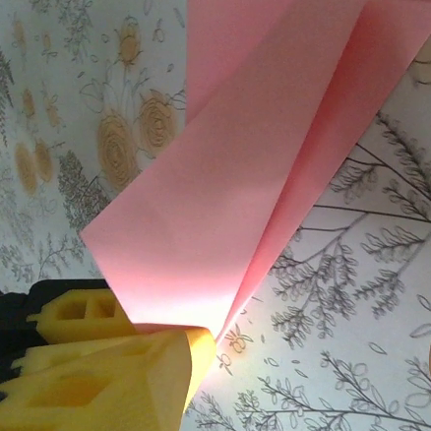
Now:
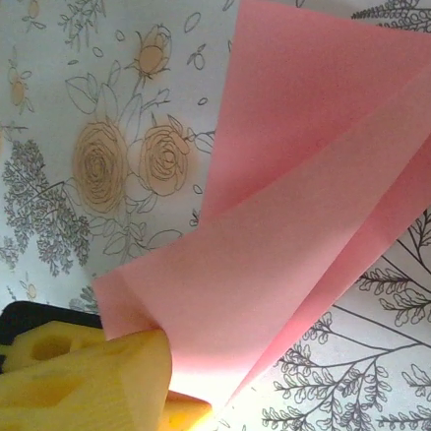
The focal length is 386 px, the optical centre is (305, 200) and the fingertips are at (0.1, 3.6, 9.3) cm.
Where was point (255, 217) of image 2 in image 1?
[196, 144]
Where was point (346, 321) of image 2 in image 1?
[310, 214]
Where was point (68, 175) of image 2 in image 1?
[98, 169]
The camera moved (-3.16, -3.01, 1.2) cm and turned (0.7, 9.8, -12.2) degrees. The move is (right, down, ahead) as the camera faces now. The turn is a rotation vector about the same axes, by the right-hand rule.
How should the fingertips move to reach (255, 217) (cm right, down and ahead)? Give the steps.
In image 1: (196, 144)
Lens distortion: small
Without the rotation = (196, 144) rotated by (-0.7, -9.8, 12.2) degrees = (136, 115)
Disparity in x = 136 - 255 = -119 px
Pixels from centre = 136 - 305 = -169 px
Depth = (focal length * move right - pixels from centre * move ahead) / disparity = (386 * (-3.16) - (-169) * 1.2) / (-119) = (-1219.76 - (-202.8)) / (-119) = -1016.96 / (-119) = 8.5 cm
Right of the camera = (x - centre x) * depth / focal length = (255 - 305) * 8.5 / 386 = -1.1 cm
Down from the camera = (y - centre y) * depth / focal length = (217 - 200) * 8.5 / 386 = 0.4 cm
From the fingertips = (right, down, depth) - fingertips = (-1.1, 0.4, 8.5) - (0.1, 3.6, 9.3) = (-1.2, -3.2, -0.8) cm
Between the fingers? no
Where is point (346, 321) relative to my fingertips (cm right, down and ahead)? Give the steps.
In image 1: (310, 214)
Lens distortion: small
Without the rotation = (310, 214) rotated by (-0.7, -9.8, 12.2) degrees = (240, 213)
Disparity in y = 213 - 321 = -108 px
Pixels from centre = 213 - 200 = 13 px
Depth = (focal length * move down - pixels from centre * move ahead) / disparity = (386 * (-3.01) - 13 * 1.2) / (-108) = (-1161.86 - 15.6) / (-108) = -1177.46 / (-108) = 10.9 cm
Right of the camera = (x - centre x) * depth / focal length = (346 - 305) * 10.9 / 386 = 1.2 cm
Down from the camera = (y - centre y) * depth / focal length = (321 - 200) * 10.9 / 386 = 3.4 cm
From the fingertips = (right, down, depth) - fingertips = (1.2, 3.4, 10.9) - (0.1, 3.6, 9.3) = (1.1, -0.2, 1.6) cm
Between the fingers? maybe
